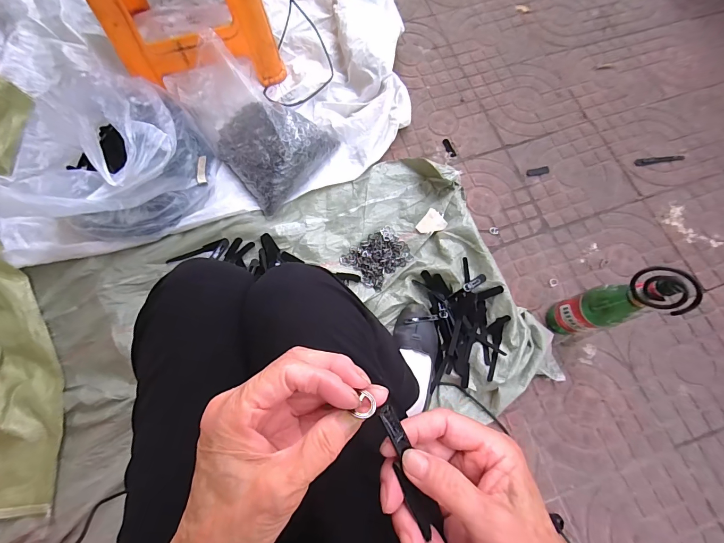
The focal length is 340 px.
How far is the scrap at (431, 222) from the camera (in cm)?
78.3
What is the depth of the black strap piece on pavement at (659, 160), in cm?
85.2
